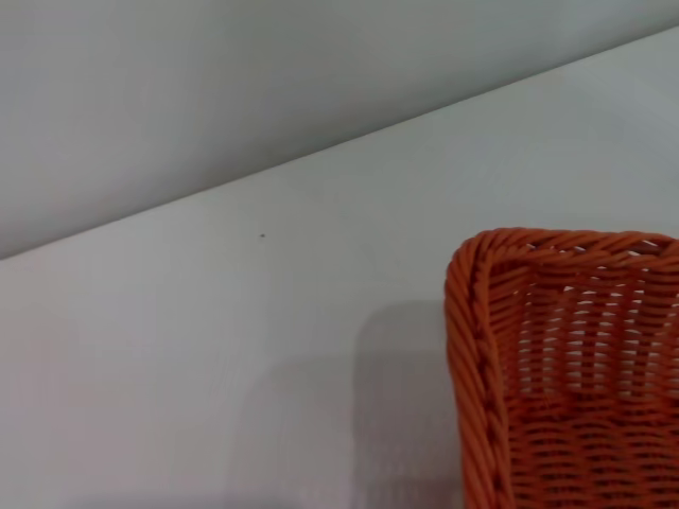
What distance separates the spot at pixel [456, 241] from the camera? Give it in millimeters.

380

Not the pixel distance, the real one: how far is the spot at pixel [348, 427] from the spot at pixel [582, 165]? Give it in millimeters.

233

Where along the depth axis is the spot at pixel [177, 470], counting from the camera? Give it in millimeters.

298

